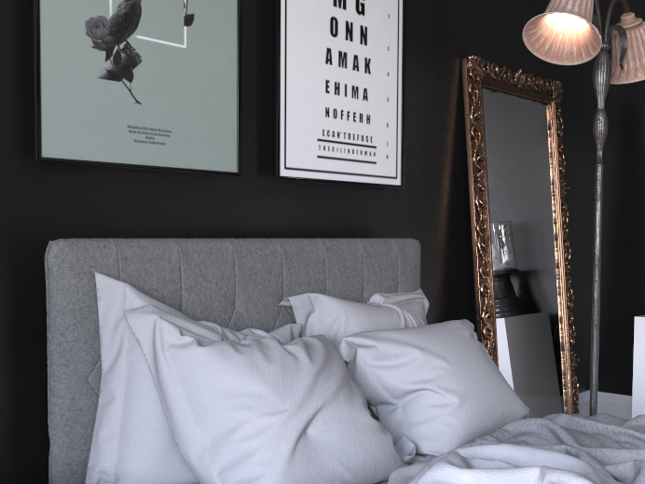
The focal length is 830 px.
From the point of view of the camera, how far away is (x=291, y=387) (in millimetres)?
2230

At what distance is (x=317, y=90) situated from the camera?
3248 millimetres

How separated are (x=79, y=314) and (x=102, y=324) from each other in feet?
0.24

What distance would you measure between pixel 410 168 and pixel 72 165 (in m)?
1.74

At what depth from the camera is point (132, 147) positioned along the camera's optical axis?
261cm

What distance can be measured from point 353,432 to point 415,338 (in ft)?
2.02

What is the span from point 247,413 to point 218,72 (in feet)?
4.18

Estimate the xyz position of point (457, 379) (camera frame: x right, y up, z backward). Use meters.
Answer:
(0.45, -0.46, -2.73)

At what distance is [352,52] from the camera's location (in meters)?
3.41

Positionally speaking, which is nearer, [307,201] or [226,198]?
[226,198]

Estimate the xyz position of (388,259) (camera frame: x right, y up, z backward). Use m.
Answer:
(0.27, -0.07, -3.42)

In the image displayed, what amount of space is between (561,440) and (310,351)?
77cm

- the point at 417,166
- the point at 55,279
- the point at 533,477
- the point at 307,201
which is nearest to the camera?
the point at 533,477

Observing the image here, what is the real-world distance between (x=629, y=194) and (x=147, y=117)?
348 cm

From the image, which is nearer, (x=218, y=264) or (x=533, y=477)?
(x=533, y=477)

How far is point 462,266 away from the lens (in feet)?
13.6

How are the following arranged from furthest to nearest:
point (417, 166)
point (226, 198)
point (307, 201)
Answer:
point (417, 166) → point (307, 201) → point (226, 198)

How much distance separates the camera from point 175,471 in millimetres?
2245

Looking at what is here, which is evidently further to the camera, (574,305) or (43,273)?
(574,305)

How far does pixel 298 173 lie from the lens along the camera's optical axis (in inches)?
125

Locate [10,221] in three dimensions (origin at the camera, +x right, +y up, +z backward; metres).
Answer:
(-0.89, 0.06, -2.36)

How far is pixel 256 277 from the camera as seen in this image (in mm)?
2849

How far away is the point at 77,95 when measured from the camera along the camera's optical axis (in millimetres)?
2463
